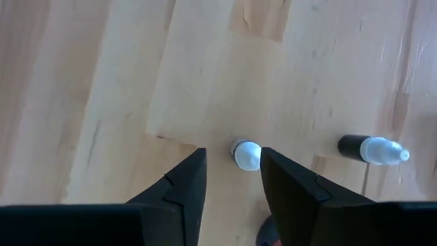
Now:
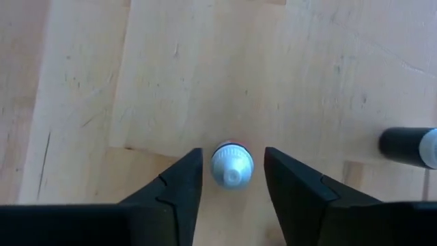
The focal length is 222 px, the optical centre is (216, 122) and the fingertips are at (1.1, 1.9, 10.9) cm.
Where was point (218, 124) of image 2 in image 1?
[228, 122]
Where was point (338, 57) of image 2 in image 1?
[315, 83]
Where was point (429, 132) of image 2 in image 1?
[371, 139]
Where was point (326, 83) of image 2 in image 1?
[306, 100]
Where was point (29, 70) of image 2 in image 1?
[85, 72]
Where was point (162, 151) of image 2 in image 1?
[185, 141]
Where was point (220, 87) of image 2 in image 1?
[231, 97]
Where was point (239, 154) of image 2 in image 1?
[245, 147]
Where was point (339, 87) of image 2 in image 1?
[314, 103]
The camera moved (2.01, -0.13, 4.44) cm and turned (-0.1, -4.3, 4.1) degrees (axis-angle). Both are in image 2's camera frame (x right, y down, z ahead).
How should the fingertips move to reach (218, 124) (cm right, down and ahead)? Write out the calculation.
Match in image 1: (228, 122)
Lens distortion: small
Without the rotation = (228, 122) rotated by (0.1, 4.3, -4.1) degrees = (245, 120)
Disparity in x = 245 - 218 = 27 px
Pixels from centre = 245 - 216 = 29 px
Depth = (focal length × move right - pixels from centre × move ahead) / disparity = (222 × 2.01 - 29 × 4.44) / 27 = (446.22 - 128.76) / 27 = 317.46 / 27 = 11.8 cm
Right of the camera = (x - centre x) × depth / focal length = (218 - 216) × 11.8 / 222 = 0.1 cm
Down from the camera = (y - centre y) × depth / focal length = (124 - 122) × 11.8 / 222 = 0.1 cm
Offset = (right, down, depth) - fingertips = (0.1, 0.1, 11.8) - (1.1, 1.9, 10.9) = (-1.0, -1.8, 0.9) cm
Would the fingertips close on that exact spot? maybe
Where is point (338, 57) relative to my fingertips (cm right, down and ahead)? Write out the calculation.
Match in image 1: (315, 83)
Lens distortion: small, but the parallax is too slight for a reliable depth
Depth by eye ≈ 11.9 cm
Right of the camera = (x - centre x) × depth / focal length = (338 - 216) × 11.9 / 222 = 6.5 cm
Down from the camera = (y - centre y) × depth / focal length = (57 - 122) × 11.9 / 222 = -3.5 cm
Offset = (right, down, depth) - fingertips = (6.5, -3.5, 11.9) - (1.1, 1.9, 10.9) = (5.4, -5.4, 1.0) cm
Would the fingertips close on that exact spot? no
